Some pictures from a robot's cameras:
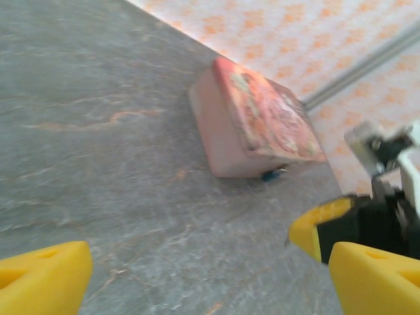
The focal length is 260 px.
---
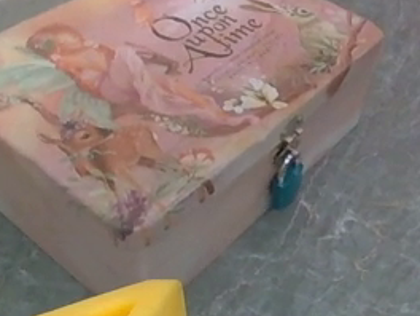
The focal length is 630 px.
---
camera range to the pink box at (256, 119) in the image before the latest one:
15.3 inches
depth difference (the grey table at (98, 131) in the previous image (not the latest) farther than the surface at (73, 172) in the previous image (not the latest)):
1.6 inches
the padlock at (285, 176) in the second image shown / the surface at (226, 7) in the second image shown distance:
5.2 inches
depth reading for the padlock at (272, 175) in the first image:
17.8 inches
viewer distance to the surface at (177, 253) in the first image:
11.7 inches
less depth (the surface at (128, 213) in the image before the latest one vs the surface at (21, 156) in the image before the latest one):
The surface at (21, 156) in the image before the latest one
